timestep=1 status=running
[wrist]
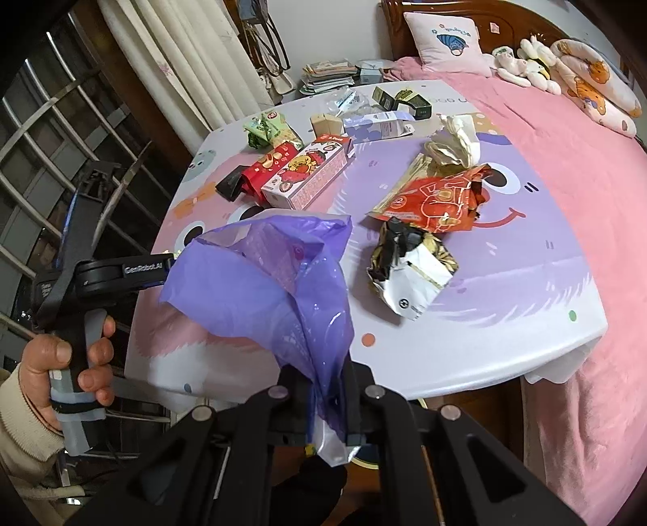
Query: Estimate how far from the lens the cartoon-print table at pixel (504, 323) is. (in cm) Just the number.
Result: 18.3
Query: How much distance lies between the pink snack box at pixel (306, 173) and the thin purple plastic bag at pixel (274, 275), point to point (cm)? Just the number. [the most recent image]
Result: 21.1
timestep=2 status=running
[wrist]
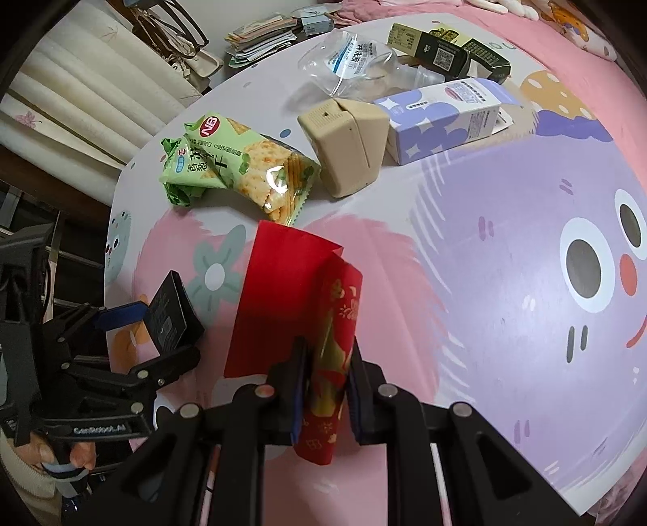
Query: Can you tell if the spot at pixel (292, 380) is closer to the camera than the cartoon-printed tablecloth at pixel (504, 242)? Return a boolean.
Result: True
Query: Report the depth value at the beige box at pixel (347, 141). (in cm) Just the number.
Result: 11.1
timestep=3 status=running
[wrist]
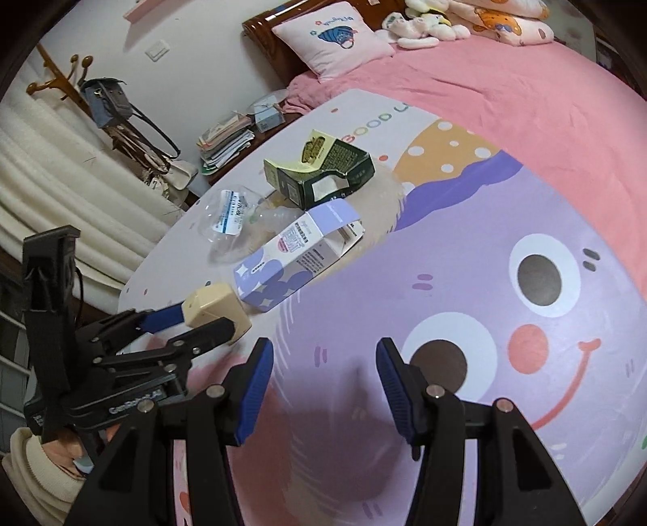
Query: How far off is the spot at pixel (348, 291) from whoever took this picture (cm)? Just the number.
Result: 19.1
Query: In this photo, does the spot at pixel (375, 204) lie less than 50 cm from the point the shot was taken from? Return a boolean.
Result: True
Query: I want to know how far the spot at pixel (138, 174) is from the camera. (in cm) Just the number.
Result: 69.7
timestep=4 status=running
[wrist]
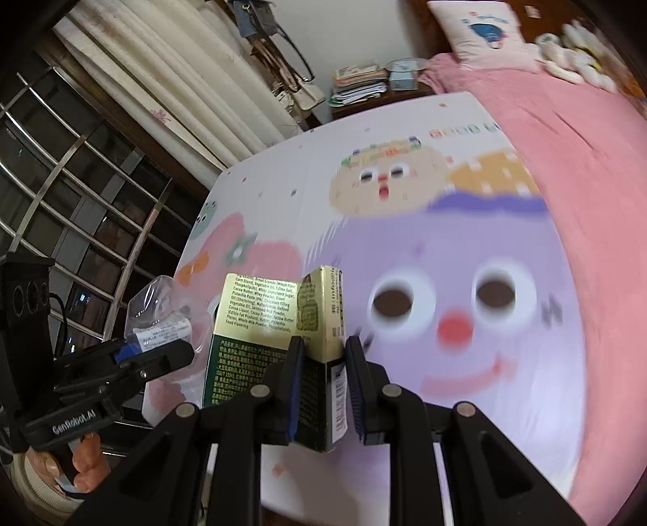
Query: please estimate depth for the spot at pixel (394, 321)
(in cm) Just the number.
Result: 22.0
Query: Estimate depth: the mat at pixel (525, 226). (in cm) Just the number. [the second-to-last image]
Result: 14.4
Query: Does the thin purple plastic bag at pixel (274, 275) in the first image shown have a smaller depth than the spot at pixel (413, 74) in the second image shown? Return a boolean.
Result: True
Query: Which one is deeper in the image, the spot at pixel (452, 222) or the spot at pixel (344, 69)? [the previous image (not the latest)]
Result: spot at pixel (344, 69)
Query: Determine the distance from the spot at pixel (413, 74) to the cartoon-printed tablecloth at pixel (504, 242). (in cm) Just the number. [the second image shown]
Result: 14.4
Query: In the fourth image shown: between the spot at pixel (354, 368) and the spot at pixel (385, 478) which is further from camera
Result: spot at pixel (385, 478)
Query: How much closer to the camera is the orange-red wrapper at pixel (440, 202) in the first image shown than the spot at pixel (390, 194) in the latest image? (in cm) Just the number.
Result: 6.8
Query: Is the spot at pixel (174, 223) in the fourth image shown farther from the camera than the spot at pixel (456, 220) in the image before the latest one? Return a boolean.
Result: True
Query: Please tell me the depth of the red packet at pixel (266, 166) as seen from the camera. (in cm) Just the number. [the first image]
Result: 30.2
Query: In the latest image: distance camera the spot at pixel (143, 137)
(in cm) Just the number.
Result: 53.4
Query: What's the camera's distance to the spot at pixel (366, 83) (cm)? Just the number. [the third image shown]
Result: 58.2
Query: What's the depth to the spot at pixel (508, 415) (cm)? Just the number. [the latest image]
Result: 13.3
